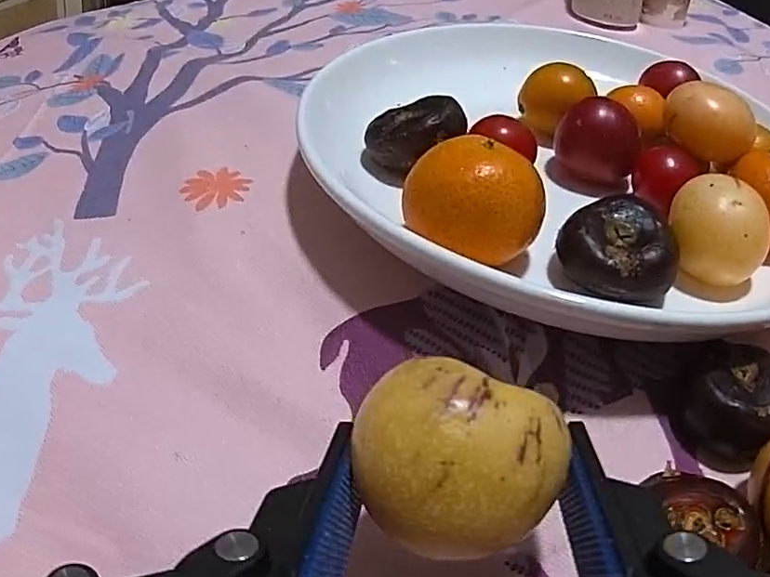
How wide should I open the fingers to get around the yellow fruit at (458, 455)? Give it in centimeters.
around 3.9 cm
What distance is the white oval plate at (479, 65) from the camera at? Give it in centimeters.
around 32.0 cm
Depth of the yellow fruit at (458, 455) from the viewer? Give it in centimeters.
around 9.0 cm
